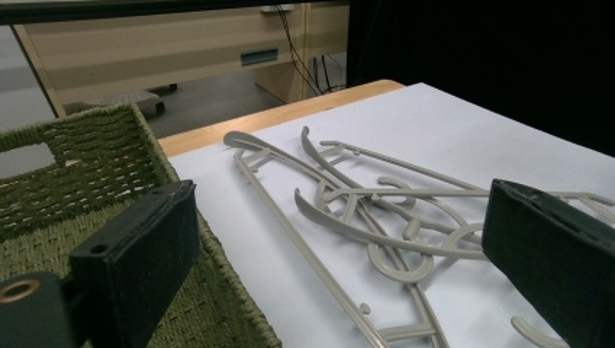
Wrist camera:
Prompt: From where this photo was taken, how far away is the spot at pixel [280, 218]? (in inches)
Response: 13.7 inches

Prompt: depth check: the spot at pixel [26, 241] beyond the spot at pixel [358, 83]? Yes or no?
Response: no

Prompt: If I'm looking through this camera, how far away is the spot at pixel [337, 83]? (in inches)
Response: 81.6 inches

Prompt: Judging from the image, how far is the spot at pixel [22, 245] from the spot at pixel [358, 83]? (in inches)
Response: 56.9 inches

Prompt: From this vantage point, how far off is the spot at pixel [22, 245]? (in inches)
Response: 12.4 inches

